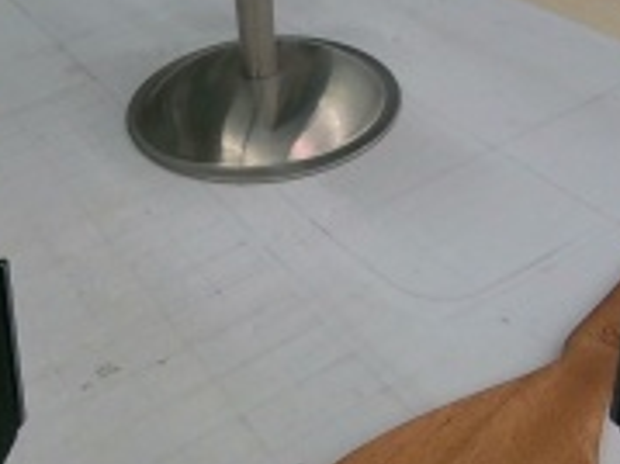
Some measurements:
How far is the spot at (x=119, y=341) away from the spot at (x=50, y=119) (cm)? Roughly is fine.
~18 centimetres

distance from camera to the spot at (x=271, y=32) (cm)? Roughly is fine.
~39 centimetres

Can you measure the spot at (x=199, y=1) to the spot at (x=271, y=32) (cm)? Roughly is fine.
~16 centimetres

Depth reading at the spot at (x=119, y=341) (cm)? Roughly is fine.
~29 centimetres

